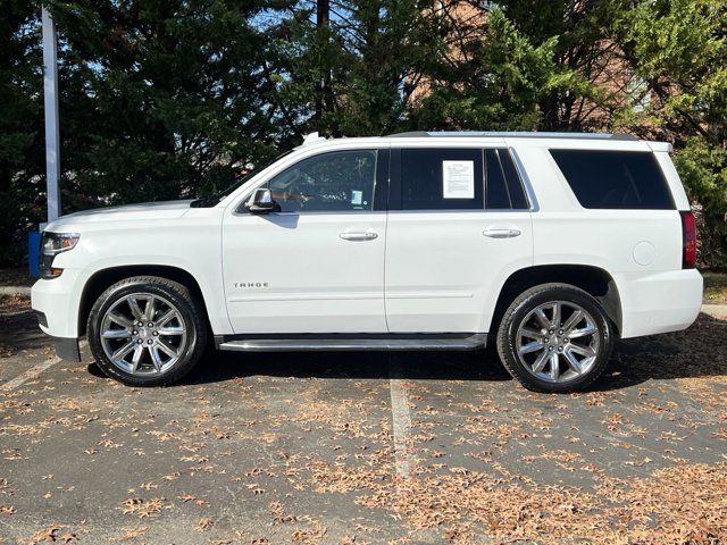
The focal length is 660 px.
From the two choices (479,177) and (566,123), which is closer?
(479,177)

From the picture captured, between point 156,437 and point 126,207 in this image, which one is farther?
point 126,207

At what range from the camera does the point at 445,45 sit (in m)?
9.37

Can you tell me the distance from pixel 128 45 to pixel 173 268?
581 cm

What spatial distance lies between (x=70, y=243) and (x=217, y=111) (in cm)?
473

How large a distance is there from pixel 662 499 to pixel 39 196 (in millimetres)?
10154

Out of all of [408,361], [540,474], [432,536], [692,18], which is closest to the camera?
[432,536]

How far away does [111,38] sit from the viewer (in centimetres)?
949

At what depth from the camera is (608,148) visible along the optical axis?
5.34m

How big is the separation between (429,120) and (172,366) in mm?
5369

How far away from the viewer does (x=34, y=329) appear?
23.6 ft

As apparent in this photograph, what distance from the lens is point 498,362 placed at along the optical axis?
6160 millimetres

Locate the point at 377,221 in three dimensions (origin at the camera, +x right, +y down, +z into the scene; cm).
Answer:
(11, -39, 510)

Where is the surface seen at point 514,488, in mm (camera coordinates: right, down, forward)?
(823, 1183, 3633)

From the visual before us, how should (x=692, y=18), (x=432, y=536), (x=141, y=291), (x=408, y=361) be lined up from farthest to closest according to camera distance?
(x=692, y=18) → (x=408, y=361) → (x=141, y=291) → (x=432, y=536)

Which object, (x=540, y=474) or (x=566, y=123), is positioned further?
(x=566, y=123)

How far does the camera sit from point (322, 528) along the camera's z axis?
322cm

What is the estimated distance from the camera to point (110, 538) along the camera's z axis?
3113 mm

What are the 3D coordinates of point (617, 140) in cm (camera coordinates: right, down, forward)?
(207, -108, 541)

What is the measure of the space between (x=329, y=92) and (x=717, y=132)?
5.73 m

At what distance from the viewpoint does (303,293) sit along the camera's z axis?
5109 millimetres

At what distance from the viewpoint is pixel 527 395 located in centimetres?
521

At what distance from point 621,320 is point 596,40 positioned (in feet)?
20.3
